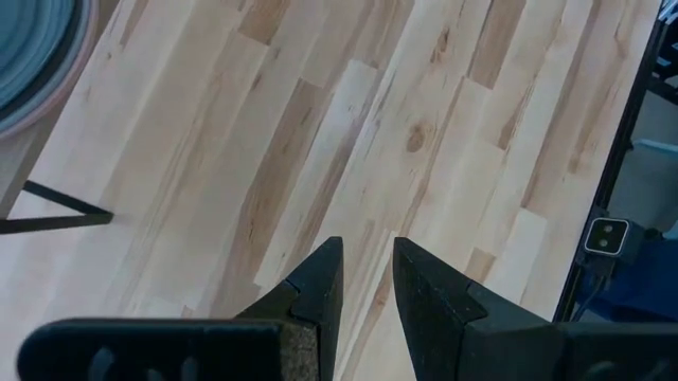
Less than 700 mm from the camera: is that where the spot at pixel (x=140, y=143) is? Yes
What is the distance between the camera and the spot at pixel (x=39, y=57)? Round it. 7 in from the camera.
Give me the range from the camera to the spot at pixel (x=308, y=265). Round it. 3 in, roughly.
